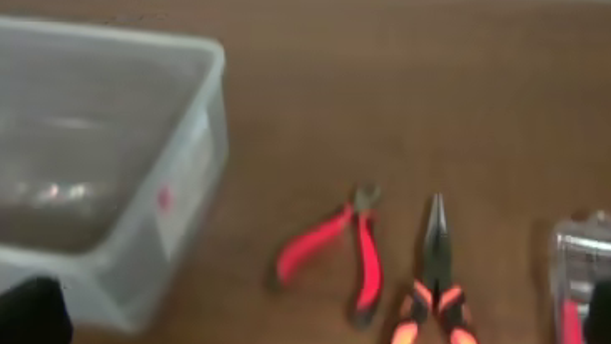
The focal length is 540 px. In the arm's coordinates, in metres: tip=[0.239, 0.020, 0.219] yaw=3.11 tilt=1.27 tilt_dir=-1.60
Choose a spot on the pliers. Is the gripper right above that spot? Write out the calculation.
Pliers: at (436, 294)
Spot straight below the gripper: below the image
Error right in the image ≈ 0.063 m
Error up in the image ≈ 0.124 m
Image right, in the arm's axes = (cos(yaw), sin(yaw)) = (cos(3.11), sin(3.11)) = (-1.000, 0.032)
Image up, in the arm's axes = (-sin(yaw), cos(yaw)) = (-0.032, -1.000)
Move = error right × image right + error up × image up = 0.063 × (-1.000, 0.032) + 0.124 × (-0.032, -1.000) = (-0.067, -0.122) m
New position = tip + move = (0.239, 0.020) + (-0.067, -0.122) = (0.172, -0.102) m
Length of the move = √((-0.067)² + (-0.122)²) = 0.139 m
Lined up (within 0.02 m)? 0.139 ≥ 0.02, so no
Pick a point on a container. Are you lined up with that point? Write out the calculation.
Container: at (14, 147)
Spot straight below the gripper: below the image
Error right in the image ≈ -0.265 m
Error up in the image ≈ 0.263 m
Image right, in the arm's axes = (cos(yaw), sin(yaw)) = (cos(3.11), sin(3.11)) = (-1.000, 0.032)
Image up, in the arm's axes = (-sin(yaw), cos(yaw)) = (-0.032, -1.000)
Move = error right × image right + error up × image up = -0.265 × (-1.000, 0.032) + 0.263 × (-0.032, -1.000) = (0.257, -0.271) m
New position = tip + move = (0.239, 0.020) + (0.257, -0.271) = (0.496, -0.251) m
Length of the move = √(0.257² + (-0.271)²) = 0.373 m
Lined up (within 0.02 m)? 0.373 ≥ 0.02, so no
